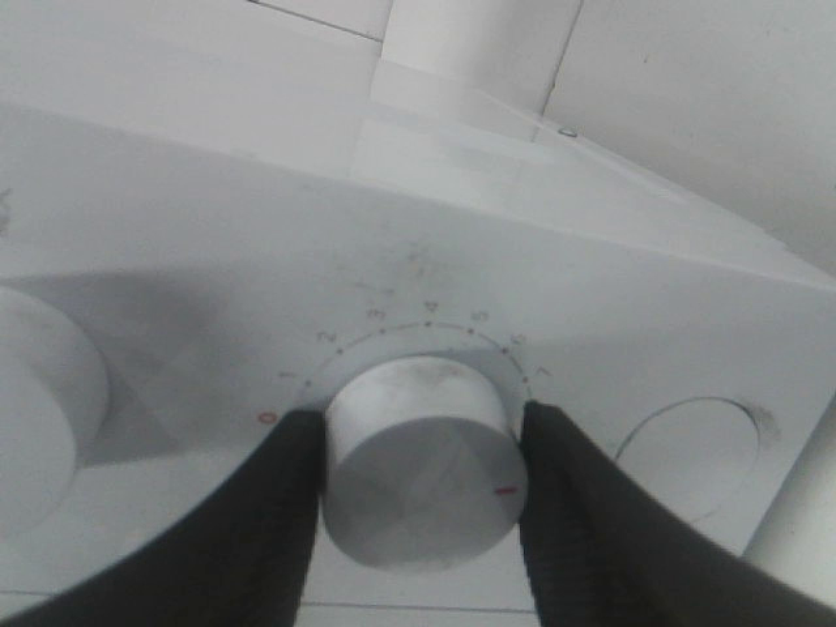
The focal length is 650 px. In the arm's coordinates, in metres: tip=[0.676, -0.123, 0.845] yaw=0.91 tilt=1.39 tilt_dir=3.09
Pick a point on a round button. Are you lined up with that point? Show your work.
Round button: at (54, 378)
Going straight down, the gripper lands at: (419, 459)
Gap right in the image ≈ 0.013 m, after correcting for the viewing angle (in raw pixels, the point is left of the landing spot)
Gap up in the image ≈ 0.001 m
Image right, in the arm's axes = (cos(yaw), sin(yaw)) = (cos(0.91), sin(0.91)) = (0.614, 0.790)
Image up, in the arm's axes = (-sin(yaw), cos(yaw)) = (-0.790, 0.614)
Move = gap right × image right + gap up × image up = 0.013 × (0.614, 0.790) + 0.001 × (-0.790, 0.614) = (0.007, 0.011) m
Target = tip + move = (0.676, -0.123) + (0.007, 0.011) = (0.683, -0.112) m
Length of the move = √(0.007² + 0.011²) = 0.013 m
Lined up (within 0.02 m)? 0.013 < 0.02, so yes
